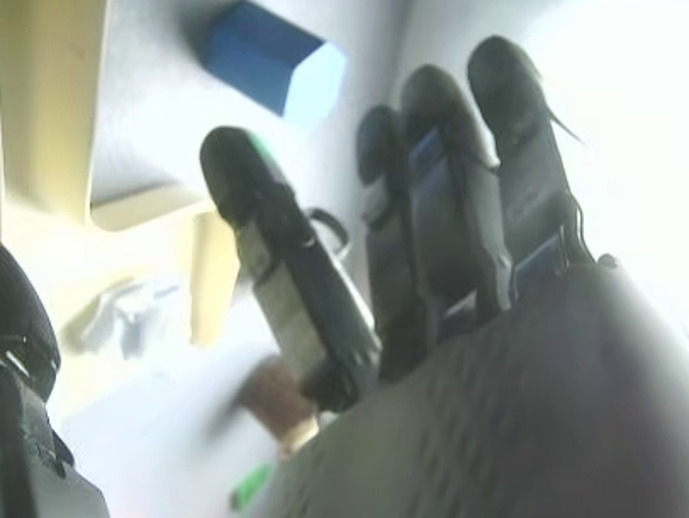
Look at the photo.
> Roughly how far is the point at column 216, row 379 from the point at column 223, row 365 in the actual scene? In centimeters, please.
1.1 centimeters
> What depth would a depth sensor at the camera report for the point at column 241, row 45? In centimeters, please.
18.6 centimeters
> How much more distant than the point at column 250, row 50 is the point at column 216, row 379? In centimeters, please.
15.2 centimeters
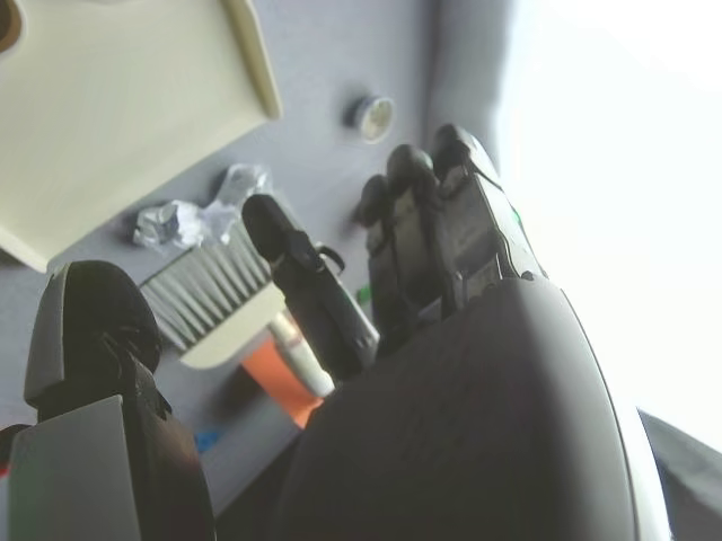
> Roughly how far is the point at column 223, row 470 from the point at column 527, row 21 in the actual scene? In centimeters, please.
67.8 centimeters
> What depth would a depth sensor at the camera report for the point at column 527, row 21? In centimeters, please.
30.3 centimeters
> How much more distant than the point at column 12, row 118 is the point at column 70, row 220? In centimeters, please.
4.6 centimeters
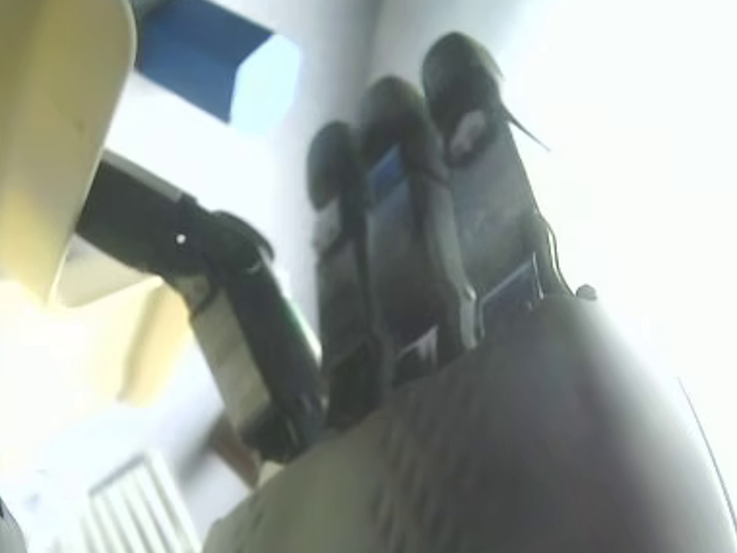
> Roughly how far is the point at column 150, row 146 from the point at column 716, row 303 in the actual scene? In centimeters, please.
25.6 centimeters
> What depth would a depth sensor at the camera report for the point at column 516, row 4? In centimeters, please.
26.1 centimeters
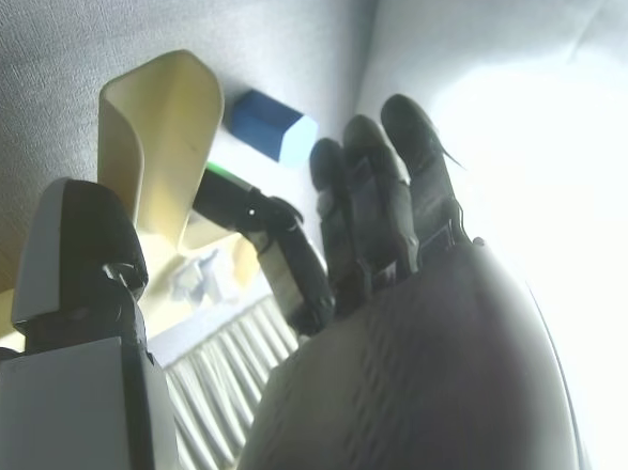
> Roughly how far is the point at column 246, row 69 from the point at column 556, row 172 in the actual scene? In centimeters, please.
20.8 centimeters
> What depth would a depth sensor at the camera report for the point at column 119, row 3? In centimeters, please.
12.6 centimeters
